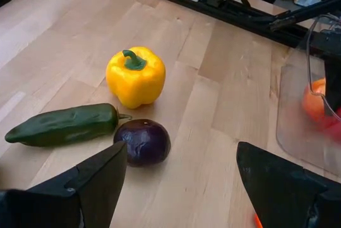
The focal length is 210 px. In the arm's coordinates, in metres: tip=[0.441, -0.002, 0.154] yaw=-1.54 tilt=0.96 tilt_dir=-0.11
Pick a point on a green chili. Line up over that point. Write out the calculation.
Green chili: at (64, 124)
Going straight down, the gripper lands at: (148, 209)
Offset right in the picture ≈ -0.107 m
Offset up in the picture ≈ 0.083 m
Picture right, in the arm's axes = (cos(yaw), sin(yaw)) = (cos(-1.54), sin(-1.54)) = (0.031, -1.000)
Picture up, in the arm's axes = (-sin(yaw), cos(yaw)) = (1.000, 0.031)
Move = offset right × picture right + offset up × picture up = -0.107 × (0.031, -1.000) + 0.083 × (1.000, 0.031) = (0.080, 0.110) m
Goal = tip + move = (0.441, -0.002) + (0.080, 0.110) = (0.521, 0.108) m
Distance to move = √(0.080² + 0.110²) = 0.136 m
Lined up before moving (within 0.02 m)? 0.136 ≥ 0.02, so no
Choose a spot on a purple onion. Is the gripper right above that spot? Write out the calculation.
Purple onion: at (143, 142)
Going straight down, the gripper lands at: (148, 209)
Offset right in the picture ≈ -0.013 m
Offset up in the picture ≈ 0.057 m
Picture right, in the arm's axes = (cos(yaw), sin(yaw)) = (cos(-1.54), sin(-1.54)) = (0.031, -1.000)
Picture up, in the arm's axes = (-sin(yaw), cos(yaw)) = (1.000, 0.031)
Move = offset right × picture right + offset up × picture up = -0.013 × (0.031, -1.000) + 0.057 × (1.000, 0.031) = (0.057, 0.015) m
Goal = tip + move = (0.441, -0.002) + (0.057, 0.015) = (0.498, 0.013) m
Distance to move = √(0.057² + 0.015²) = 0.059 m
Lined up (within 0.02 m)? 0.059 ≥ 0.02, so no
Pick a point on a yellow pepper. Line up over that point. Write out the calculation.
Yellow pepper: at (136, 75)
Going straight down, the gripper lands at: (148, 209)
Offset right in the picture ≈ -0.029 m
Offset up in the picture ≈ 0.136 m
Picture right, in the arm's axes = (cos(yaw), sin(yaw)) = (cos(-1.54), sin(-1.54)) = (0.031, -1.000)
Picture up, in the arm's axes = (-sin(yaw), cos(yaw)) = (1.000, 0.031)
Move = offset right × picture right + offset up × picture up = -0.029 × (0.031, -1.000) + 0.136 × (1.000, 0.031) = (0.135, 0.033) m
Goal = tip + move = (0.441, -0.002) + (0.135, 0.033) = (0.576, 0.031) m
Distance to move = √(0.135² + 0.033²) = 0.139 m
Lined up before moving (within 0.02 m)? 0.139 ≥ 0.02, so no
